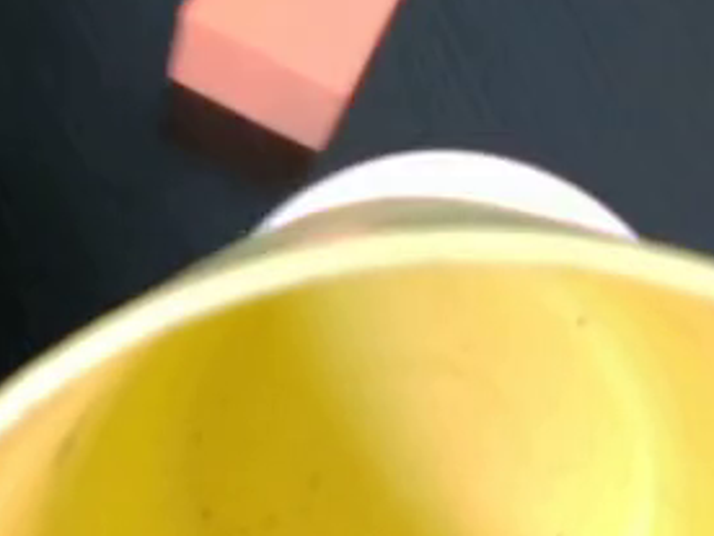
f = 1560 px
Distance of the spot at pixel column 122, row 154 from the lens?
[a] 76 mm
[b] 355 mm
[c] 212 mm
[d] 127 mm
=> [b]
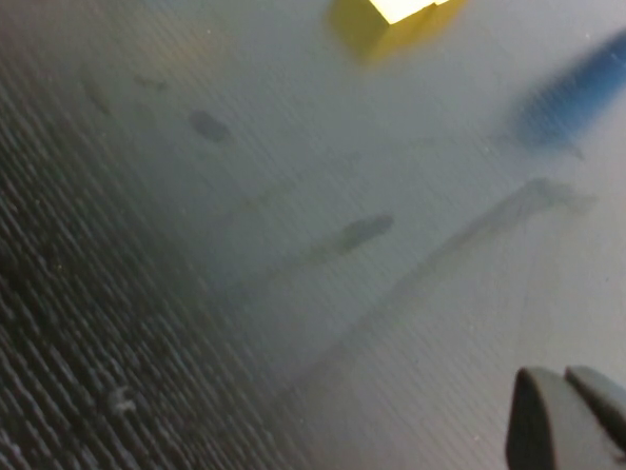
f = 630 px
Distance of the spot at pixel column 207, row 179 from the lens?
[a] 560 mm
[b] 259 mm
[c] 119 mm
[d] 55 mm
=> [b]
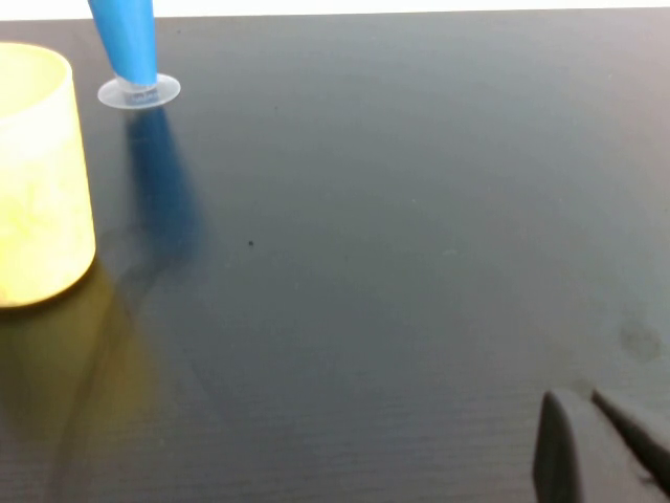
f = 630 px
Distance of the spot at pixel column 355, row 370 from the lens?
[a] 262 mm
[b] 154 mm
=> [a]
